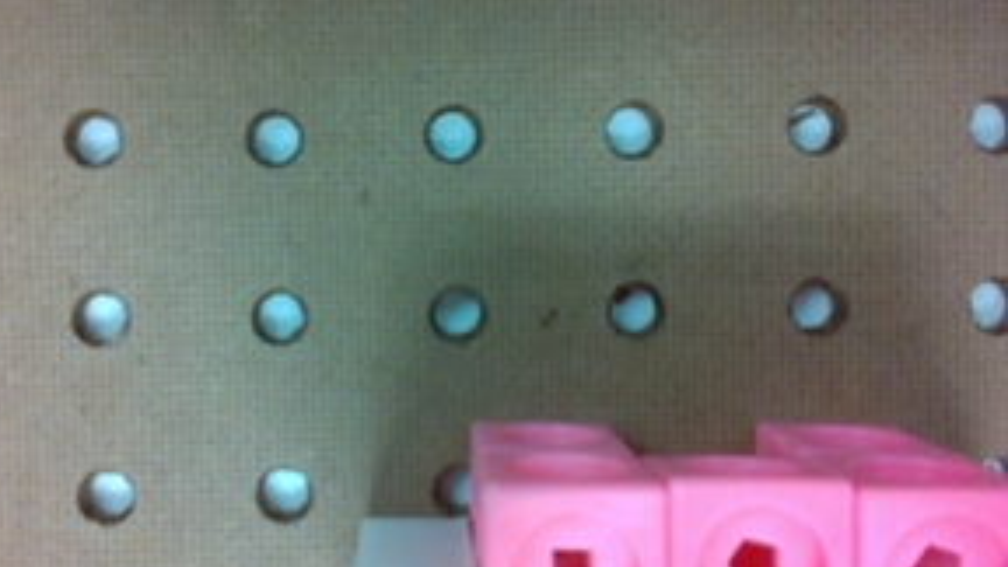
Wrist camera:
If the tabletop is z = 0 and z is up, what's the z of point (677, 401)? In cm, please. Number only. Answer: 0.0
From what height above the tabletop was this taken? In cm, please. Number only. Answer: 15.2
